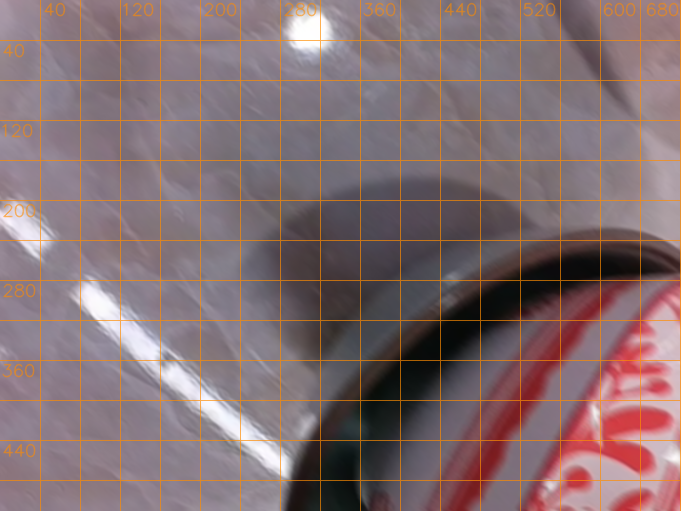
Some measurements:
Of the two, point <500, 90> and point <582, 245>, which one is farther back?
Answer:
Point <500, 90>
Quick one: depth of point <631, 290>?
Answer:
About 80 mm
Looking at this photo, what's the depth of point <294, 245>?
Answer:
About 145 mm
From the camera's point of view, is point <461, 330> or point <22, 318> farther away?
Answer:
Point <22, 318>
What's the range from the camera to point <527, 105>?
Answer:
About 148 mm
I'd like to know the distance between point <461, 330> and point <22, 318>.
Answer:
About 115 mm
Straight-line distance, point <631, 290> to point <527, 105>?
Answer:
About 84 mm
